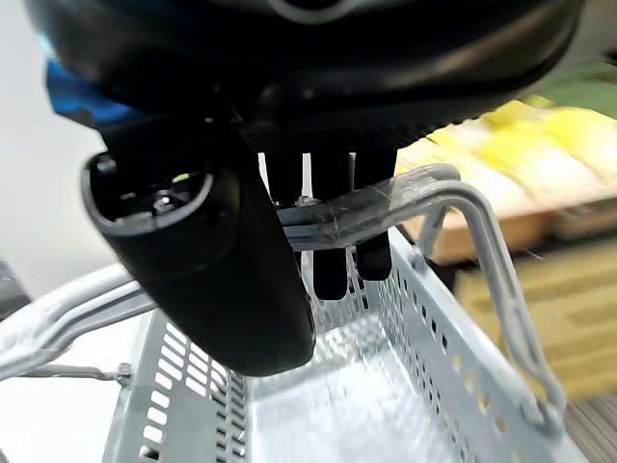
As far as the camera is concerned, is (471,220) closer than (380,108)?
No

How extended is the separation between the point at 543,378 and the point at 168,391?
0.850ft

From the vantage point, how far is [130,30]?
4.3cm

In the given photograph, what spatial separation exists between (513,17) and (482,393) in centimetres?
19.8

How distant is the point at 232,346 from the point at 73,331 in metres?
0.074

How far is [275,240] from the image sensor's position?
0.224 ft

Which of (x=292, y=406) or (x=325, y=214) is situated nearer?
(x=325, y=214)

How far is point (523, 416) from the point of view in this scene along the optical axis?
0.471ft

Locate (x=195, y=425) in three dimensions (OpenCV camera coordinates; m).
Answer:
(-0.103, 0.169, 0.267)

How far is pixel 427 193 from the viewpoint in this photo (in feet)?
0.328

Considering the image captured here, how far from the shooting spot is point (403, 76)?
53mm

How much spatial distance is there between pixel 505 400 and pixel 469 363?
1.20 inches

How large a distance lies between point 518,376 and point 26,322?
0.732ft

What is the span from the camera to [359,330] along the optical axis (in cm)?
39.1

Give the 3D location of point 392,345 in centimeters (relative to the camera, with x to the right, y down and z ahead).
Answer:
(10.5, 13.0, 36.2)

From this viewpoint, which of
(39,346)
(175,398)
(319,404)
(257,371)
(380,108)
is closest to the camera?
(380,108)

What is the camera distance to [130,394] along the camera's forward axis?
0.214 metres

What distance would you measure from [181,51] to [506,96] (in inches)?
2.49

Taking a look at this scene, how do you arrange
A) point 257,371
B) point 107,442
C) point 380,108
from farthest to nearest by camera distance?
1. point 107,442
2. point 257,371
3. point 380,108

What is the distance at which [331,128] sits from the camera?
0.064 m

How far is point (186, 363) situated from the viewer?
0.273 m

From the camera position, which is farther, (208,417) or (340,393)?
(340,393)

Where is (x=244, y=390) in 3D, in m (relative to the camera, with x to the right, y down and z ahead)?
(-0.075, 0.177, 0.346)
